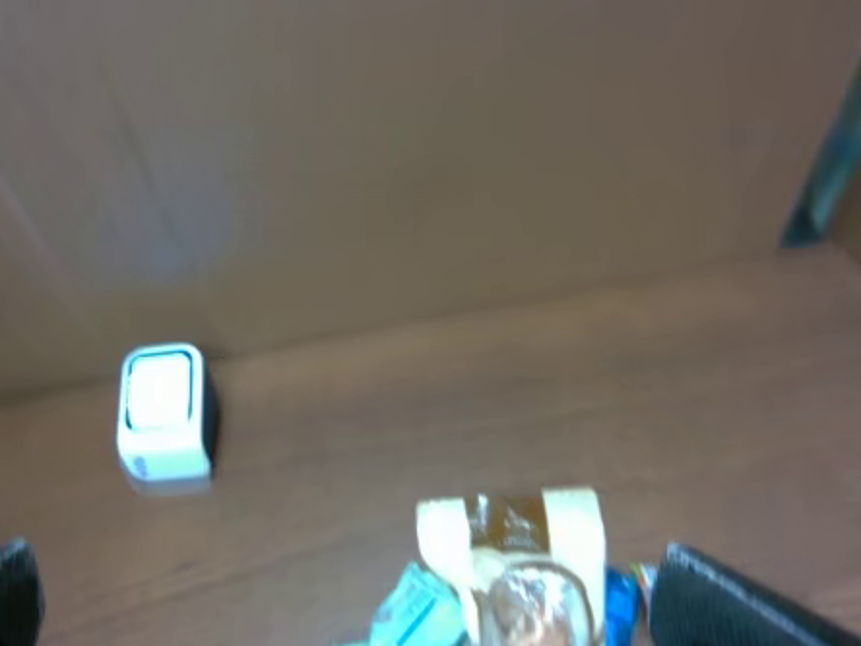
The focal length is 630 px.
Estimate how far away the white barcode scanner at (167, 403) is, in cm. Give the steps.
Actual size: about 14.8 cm
Edges: (167, 344), (167, 484)
Size in pixels = 484 - 344 = 140 px
Distance = focal length * actual size / size in pixels = 630 * 14.8 / 140 = 66.6 cm
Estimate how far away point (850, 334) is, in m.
0.65
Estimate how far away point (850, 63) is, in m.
0.58
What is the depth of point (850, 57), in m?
0.57
